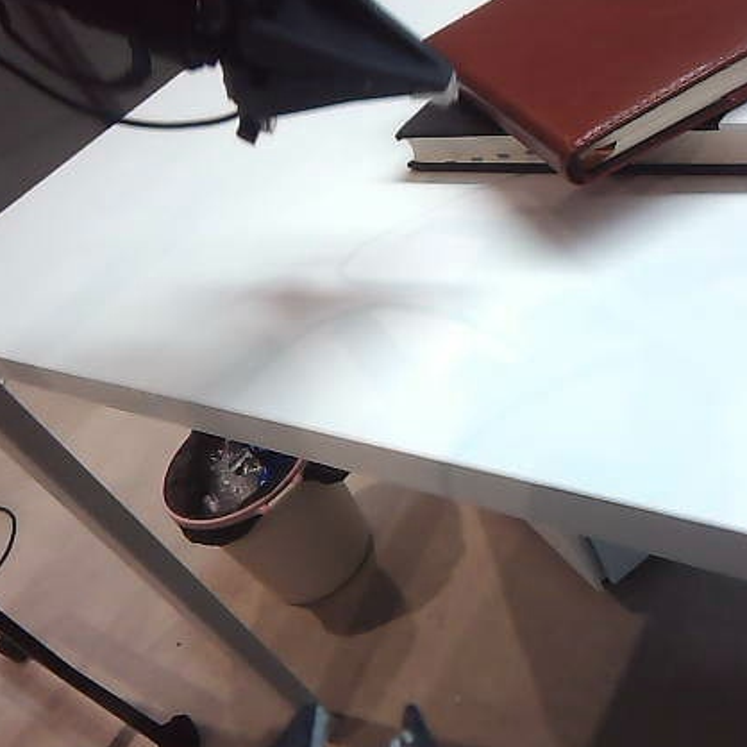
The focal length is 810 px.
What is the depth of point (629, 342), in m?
0.292
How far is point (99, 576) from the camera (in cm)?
154.1
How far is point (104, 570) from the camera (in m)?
1.547
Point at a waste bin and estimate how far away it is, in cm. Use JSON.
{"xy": [283, 511], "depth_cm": 114.7}
